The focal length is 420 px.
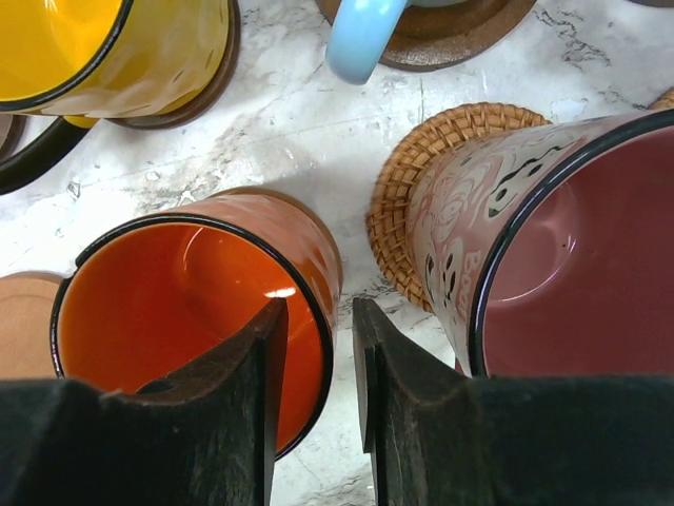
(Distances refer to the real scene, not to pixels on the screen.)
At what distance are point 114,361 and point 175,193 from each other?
91 mm

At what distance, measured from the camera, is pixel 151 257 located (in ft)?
0.544

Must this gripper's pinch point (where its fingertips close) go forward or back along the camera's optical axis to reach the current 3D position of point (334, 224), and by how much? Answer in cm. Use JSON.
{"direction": "forward", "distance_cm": 5.9}

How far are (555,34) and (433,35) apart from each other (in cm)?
5.7

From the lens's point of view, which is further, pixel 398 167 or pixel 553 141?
pixel 398 167

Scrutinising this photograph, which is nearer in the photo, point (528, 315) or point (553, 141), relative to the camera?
point (553, 141)

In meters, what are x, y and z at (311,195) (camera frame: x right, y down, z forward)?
(-0.014, -0.029, 0.205)

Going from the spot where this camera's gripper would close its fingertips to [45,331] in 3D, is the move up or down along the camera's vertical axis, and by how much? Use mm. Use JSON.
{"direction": "down", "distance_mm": 23}

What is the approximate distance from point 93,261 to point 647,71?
0.241m

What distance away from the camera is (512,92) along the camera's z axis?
0.629 feet

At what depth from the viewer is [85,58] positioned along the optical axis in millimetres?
179

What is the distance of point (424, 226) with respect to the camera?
14.5 centimetres

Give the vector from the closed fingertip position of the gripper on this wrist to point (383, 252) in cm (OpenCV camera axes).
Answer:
(2.9, -1.9, 5.7)

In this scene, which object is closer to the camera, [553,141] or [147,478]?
[147,478]

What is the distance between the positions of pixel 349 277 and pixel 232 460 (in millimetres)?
148

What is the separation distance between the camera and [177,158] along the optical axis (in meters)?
0.202

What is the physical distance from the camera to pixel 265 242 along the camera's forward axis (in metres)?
0.116

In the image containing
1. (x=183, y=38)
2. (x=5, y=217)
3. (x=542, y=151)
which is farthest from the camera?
(x=5, y=217)

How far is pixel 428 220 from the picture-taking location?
14.3 centimetres

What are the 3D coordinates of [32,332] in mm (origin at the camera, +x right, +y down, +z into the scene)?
(-165, 42, 221)

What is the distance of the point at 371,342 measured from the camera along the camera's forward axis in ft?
0.333

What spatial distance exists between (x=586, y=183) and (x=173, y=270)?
185 millimetres

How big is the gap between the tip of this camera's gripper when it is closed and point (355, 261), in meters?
0.067

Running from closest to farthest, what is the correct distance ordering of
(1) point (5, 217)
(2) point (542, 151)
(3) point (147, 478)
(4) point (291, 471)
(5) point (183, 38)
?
(3) point (147, 478), (2) point (542, 151), (5) point (183, 38), (1) point (5, 217), (4) point (291, 471)

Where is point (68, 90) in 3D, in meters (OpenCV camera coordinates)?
(-0.071, -0.043, 0.108)

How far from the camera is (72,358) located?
5.14 inches

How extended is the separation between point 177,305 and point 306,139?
9.8 centimetres
